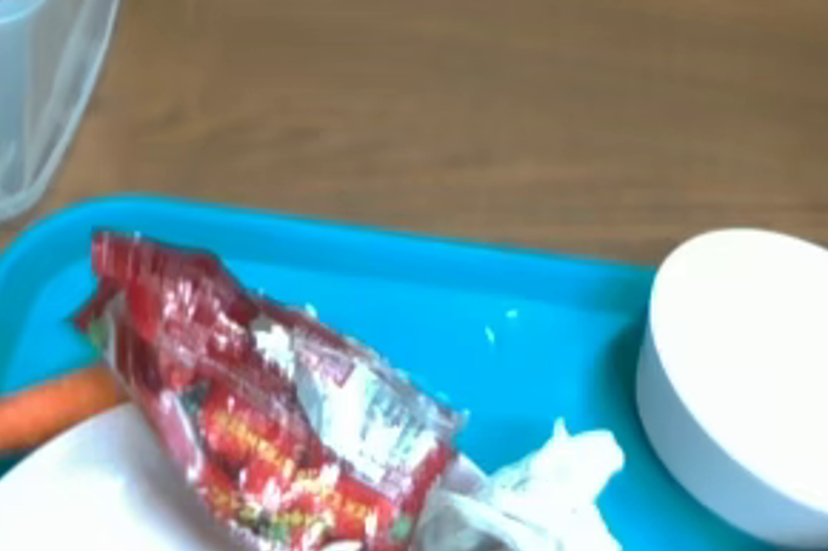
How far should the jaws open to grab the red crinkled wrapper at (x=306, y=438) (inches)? That'd be about 2 inches.
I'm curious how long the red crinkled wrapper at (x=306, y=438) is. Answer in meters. I make the red crinkled wrapper at (x=306, y=438) about 0.11 meters.
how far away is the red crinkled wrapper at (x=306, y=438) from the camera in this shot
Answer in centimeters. Close to 28 centimeters.
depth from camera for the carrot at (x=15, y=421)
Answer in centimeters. 27 centimeters or so.
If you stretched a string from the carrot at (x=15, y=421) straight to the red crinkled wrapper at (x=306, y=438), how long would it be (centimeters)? Close to 8 centimeters.
